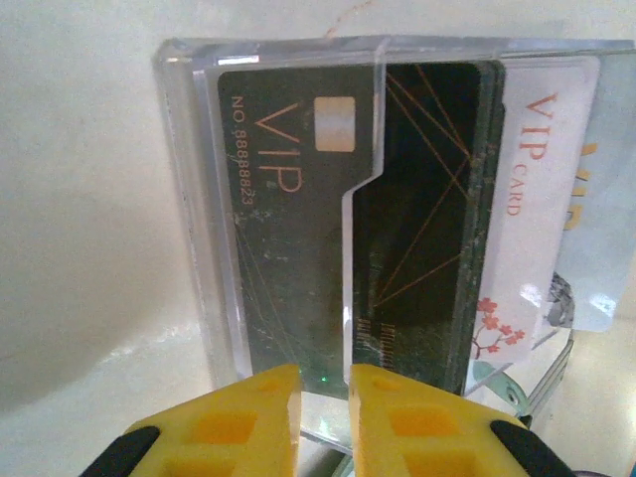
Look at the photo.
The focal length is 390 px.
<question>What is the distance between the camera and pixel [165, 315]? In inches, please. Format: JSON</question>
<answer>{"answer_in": 4.0}</answer>
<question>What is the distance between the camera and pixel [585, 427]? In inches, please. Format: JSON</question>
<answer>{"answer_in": 26.0}</answer>
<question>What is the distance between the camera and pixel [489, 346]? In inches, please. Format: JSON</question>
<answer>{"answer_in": 4.7}</answer>
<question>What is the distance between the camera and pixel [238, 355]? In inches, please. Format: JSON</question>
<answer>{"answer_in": 4.8}</answer>
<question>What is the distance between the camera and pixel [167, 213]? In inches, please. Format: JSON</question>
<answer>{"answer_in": 3.7}</answer>
